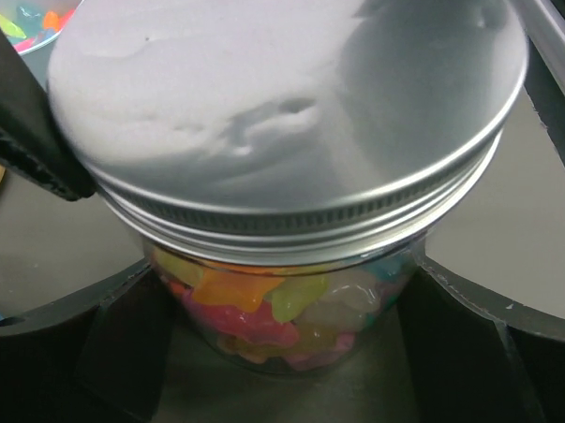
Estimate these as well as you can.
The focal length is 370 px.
Question: Could you estimate how far the spot at (391,65) is from the camera? Answer in a sentence.
Answer: From the lens, the spot at (391,65) is about 6.2 centimeters away.

Question: How far off is the spot at (275,102) from the spot at (485,6)? Answer in a sentence.
Answer: The direct distance between the spot at (485,6) and the spot at (275,102) works out to 4.6 centimeters.

Question: I need to know which is nearer the camera, the spot at (268,414) or the spot at (467,41). Answer in a sentence.
Answer: The spot at (268,414) and the spot at (467,41) differ in depth, and the closer of them is the spot at (467,41).

Question: How far does the camera sit from the spot at (520,167)? Answer in a sentence.
Answer: Relative to the camera, the spot at (520,167) sits at a depth of 18.2 centimeters.

Question: Camera-to-spot at (145,369) range? Answer in a sentence.
Answer: The spot at (145,369) sits 10.9 centimeters from the camera.

Question: How far into the scene is the spot at (485,6), counting from the camera? Answer in a sentence.
Answer: From the look of it, the spot at (485,6) is 6.8 centimeters from the camera.

Question: how far away is the spot at (275,102) from the camera in this shot
Answer in a sentence.
Answer: From the look of it, the spot at (275,102) is 5.8 centimeters from the camera.

Question: Judging from the image, how far is the spot at (391,65) from the spot at (268,414)? Answer in a sentence.
Answer: From the spot at (391,65) to the spot at (268,414) it is 11.2 centimeters.

